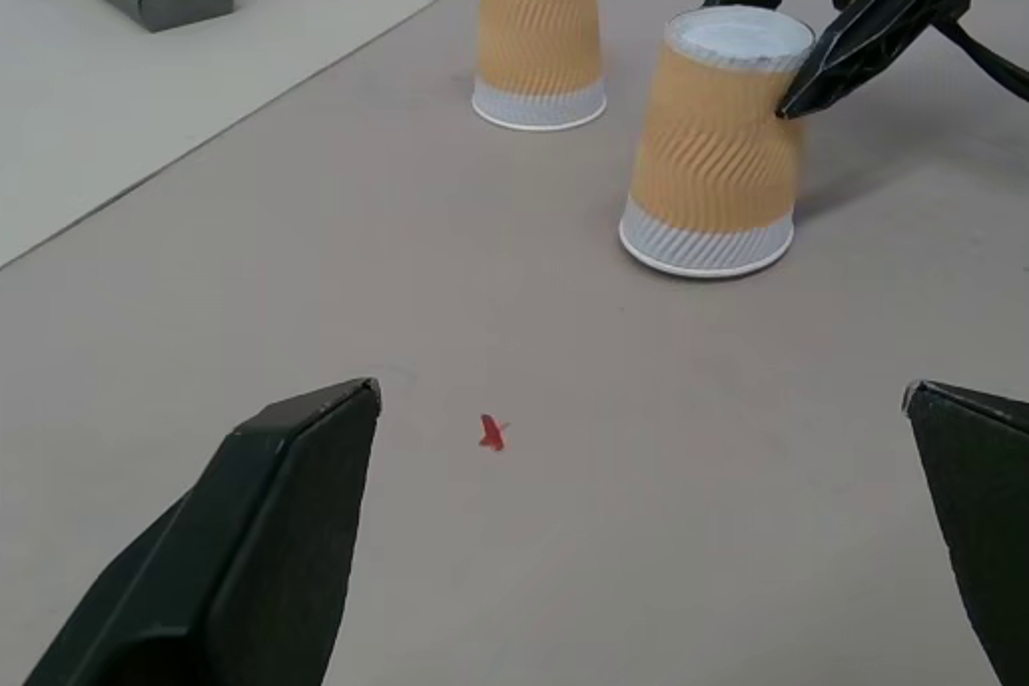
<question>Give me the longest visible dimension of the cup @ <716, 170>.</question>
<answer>4.0 inches</answer>
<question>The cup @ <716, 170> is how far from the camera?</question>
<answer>11.3 inches</answer>
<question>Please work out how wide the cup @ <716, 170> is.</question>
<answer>2.3 inches</answer>
